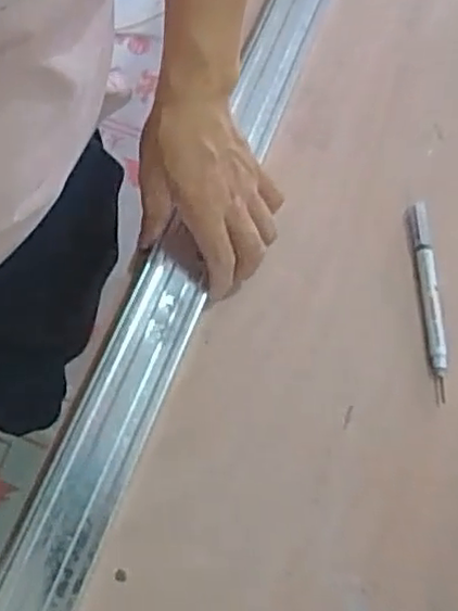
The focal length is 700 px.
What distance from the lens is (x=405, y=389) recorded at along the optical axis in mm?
559

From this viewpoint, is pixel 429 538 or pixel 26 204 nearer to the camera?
pixel 26 204

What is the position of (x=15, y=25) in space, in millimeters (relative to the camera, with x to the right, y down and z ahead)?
(-82, -108, 253)

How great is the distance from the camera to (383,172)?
2.057 feet

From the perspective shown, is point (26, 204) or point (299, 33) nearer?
point (26, 204)

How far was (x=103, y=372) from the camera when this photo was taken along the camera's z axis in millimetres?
507

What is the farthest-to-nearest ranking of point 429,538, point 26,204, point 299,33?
point 299,33, point 429,538, point 26,204

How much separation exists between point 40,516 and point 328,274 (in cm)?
28.4

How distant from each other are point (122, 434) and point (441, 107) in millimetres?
411

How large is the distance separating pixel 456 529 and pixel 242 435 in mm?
152

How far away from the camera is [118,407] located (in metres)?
0.498

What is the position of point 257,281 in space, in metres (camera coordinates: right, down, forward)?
(0.020, -0.021, 0.569)

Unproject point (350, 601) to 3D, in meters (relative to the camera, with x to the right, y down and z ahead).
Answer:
(0.073, 0.187, 0.497)

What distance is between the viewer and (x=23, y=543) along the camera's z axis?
0.457 metres

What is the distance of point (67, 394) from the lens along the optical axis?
1.135 m

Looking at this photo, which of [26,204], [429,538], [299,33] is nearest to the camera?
[26,204]

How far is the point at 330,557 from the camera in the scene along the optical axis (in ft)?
1.657

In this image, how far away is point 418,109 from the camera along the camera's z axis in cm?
65.4

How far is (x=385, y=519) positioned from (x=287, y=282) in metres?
0.179

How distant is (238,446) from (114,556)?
114 millimetres

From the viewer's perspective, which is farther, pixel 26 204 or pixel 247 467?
pixel 247 467

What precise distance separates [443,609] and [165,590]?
17.9cm

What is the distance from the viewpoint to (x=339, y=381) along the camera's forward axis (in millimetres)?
551
